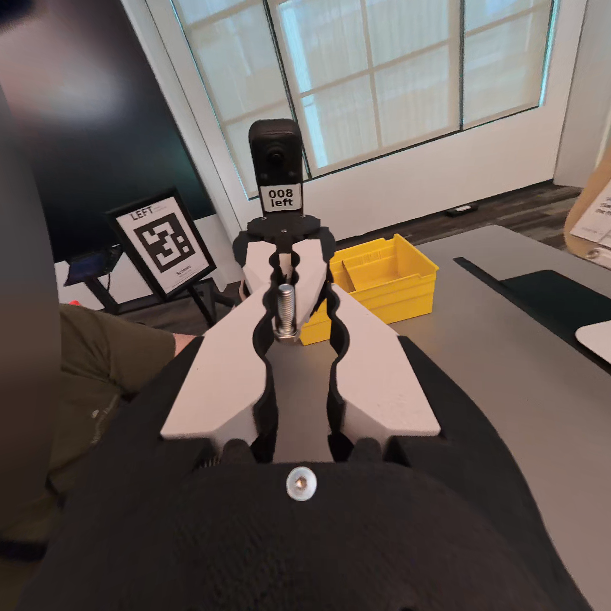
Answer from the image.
What's the camera depth reading for pixel (540, 422) (centimetres)? Leave out the unit.

30.0

Can you tell me whether pixel (548, 176) or pixel (319, 263) is closer to the camera?

pixel (319, 263)

How far away does pixel (334, 325) sit from the point where this was shot (centimetres)? Leave out the unit.

10.3

Can you tell how far pixel (27, 76) is from the camera (centimetres)? Leave out the unit.

108.6

Is pixel (311, 422) farther from the camera than pixel (235, 219), or is it the other way around?

pixel (235, 219)

